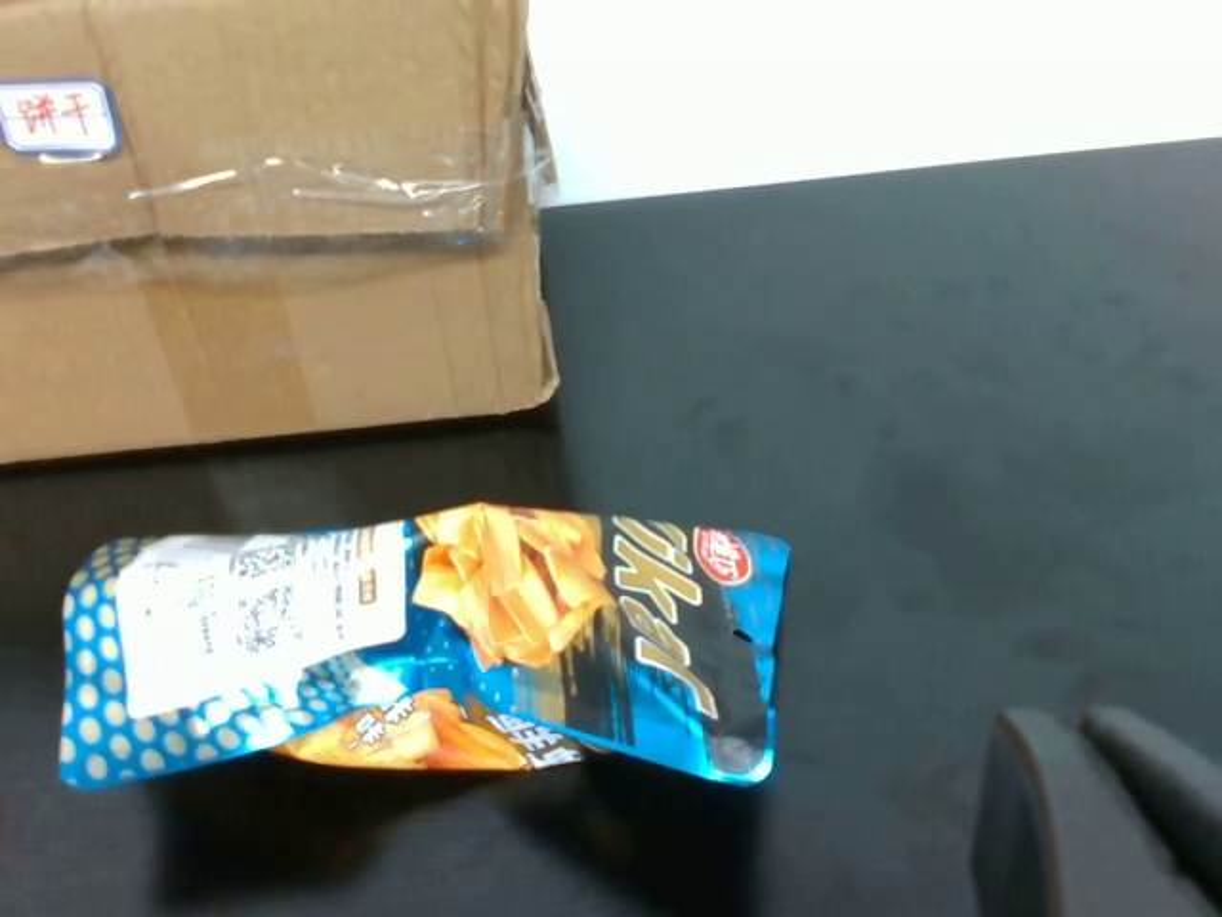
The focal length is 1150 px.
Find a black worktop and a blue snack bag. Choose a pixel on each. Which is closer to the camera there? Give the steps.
Black worktop: pixel (898, 383), depth: about 49.8 cm
Blue snack bag: pixel (428, 650), depth: about 35.9 cm
Depths: 35.9 < 49.8
Closer to the camera: blue snack bag
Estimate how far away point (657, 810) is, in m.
0.35
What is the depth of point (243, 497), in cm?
46.1
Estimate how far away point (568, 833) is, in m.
0.34
